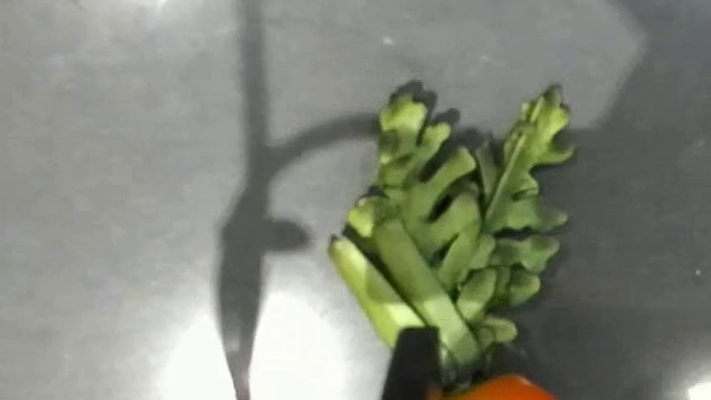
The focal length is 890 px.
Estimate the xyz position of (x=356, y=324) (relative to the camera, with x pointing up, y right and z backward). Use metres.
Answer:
(-0.032, 0.000, -0.232)

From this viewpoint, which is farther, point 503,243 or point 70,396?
point 70,396

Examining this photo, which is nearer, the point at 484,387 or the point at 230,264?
the point at 484,387

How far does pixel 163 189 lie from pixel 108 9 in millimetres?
44

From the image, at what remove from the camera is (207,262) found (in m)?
0.234

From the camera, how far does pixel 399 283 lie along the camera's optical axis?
21.5 centimetres

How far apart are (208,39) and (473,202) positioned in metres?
0.076

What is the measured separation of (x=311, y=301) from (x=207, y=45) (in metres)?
0.068

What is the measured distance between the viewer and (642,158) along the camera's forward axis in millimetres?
224

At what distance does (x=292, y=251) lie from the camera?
0.233 m

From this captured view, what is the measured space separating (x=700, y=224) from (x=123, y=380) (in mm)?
155

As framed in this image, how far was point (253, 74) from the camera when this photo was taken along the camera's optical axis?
9.09 inches

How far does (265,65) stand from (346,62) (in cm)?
2.0

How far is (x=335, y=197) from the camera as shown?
0.231 metres

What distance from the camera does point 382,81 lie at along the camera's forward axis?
0.749 ft

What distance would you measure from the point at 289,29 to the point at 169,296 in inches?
2.89

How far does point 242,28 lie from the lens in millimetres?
230

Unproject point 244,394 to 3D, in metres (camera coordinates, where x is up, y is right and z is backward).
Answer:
(-0.051, -0.028, -0.236)

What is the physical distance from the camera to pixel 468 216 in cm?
21.3

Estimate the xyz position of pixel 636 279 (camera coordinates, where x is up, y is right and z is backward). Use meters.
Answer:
(-0.021, 0.074, -0.226)

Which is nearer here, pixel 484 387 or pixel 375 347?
pixel 484 387
